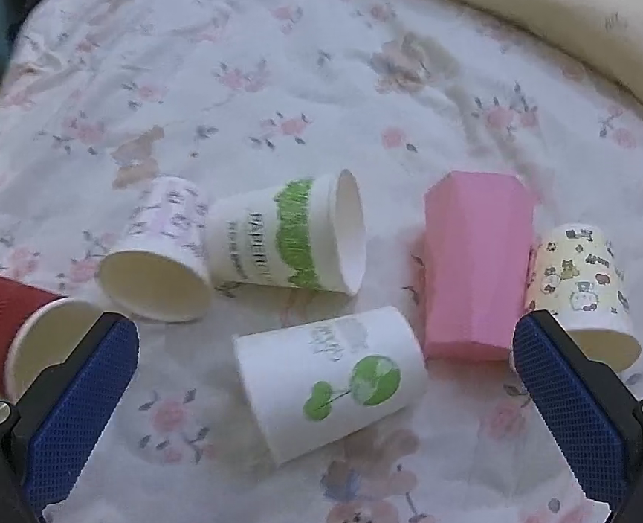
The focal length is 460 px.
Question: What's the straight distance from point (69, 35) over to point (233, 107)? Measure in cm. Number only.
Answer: 29.5

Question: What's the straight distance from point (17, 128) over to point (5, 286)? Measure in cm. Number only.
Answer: 24.2

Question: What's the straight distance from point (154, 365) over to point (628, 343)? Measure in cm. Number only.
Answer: 27.0

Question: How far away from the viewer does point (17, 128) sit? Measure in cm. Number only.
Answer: 38.8

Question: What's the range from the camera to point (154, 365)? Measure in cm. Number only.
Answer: 27.5

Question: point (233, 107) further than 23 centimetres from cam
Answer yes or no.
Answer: Yes.

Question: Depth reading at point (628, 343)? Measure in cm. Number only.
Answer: 18.4

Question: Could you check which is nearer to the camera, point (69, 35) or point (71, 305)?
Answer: point (71, 305)

